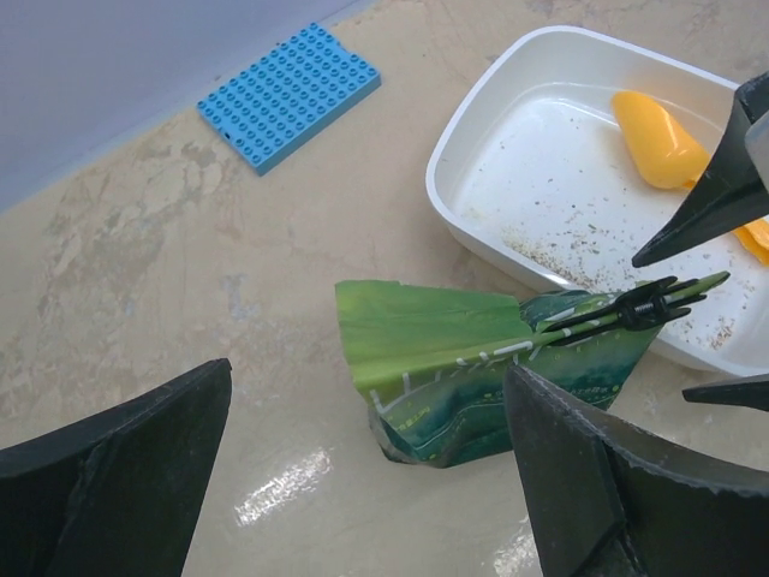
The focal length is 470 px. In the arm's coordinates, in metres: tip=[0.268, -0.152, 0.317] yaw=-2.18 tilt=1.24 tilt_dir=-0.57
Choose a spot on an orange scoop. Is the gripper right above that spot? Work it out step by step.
Orange scoop: pixel (671, 161)
Spot straight below the gripper: (397, 422)
Error right in the picture ≈ 0.262 m
Error up in the picture ≈ 0.259 m
Picture right, in the arm's axes = (cos(yaw), sin(yaw)) = (cos(-2.18), sin(-2.18)) = (-0.572, -0.820)
Picture up, in the arm's axes = (-sin(yaw), cos(yaw)) = (0.820, -0.572)
Move = error right * picture right + error up * picture up = 0.262 * (-0.572, -0.820) + 0.259 * (0.820, -0.572) = (0.063, -0.363) m
Goal = tip + move = (0.268, -0.152) + (0.063, -0.363) = (0.331, -0.515) m
Length of the move = sqrt(0.063^2 + (-0.363)^2) = 0.368 m
Lined up (within 0.02 m)? 0.368 >= 0.02, so no
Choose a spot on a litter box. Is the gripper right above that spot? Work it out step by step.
Litter box: pixel (535, 185)
Spot straight below the gripper: (397, 422)
Error right in the picture ≈ 0.140 m
Error up in the picture ≈ 0.270 m
Picture right, in the arm's axes = (cos(yaw), sin(yaw)) = (cos(-2.18), sin(-2.18)) = (-0.572, -0.820)
Picture up, in the arm's axes = (-sin(yaw), cos(yaw)) = (0.820, -0.572)
Move = error right * picture right + error up * picture up = 0.140 * (-0.572, -0.820) + 0.270 * (0.820, -0.572) = (0.141, -0.269) m
Goal = tip + move = (0.268, -0.152) + (0.141, -0.269) = (0.409, -0.421) m
Length of the move = sqrt(0.141^2 + (-0.269)^2) = 0.304 m
Lined up (within 0.02 m)? 0.304 >= 0.02, so no
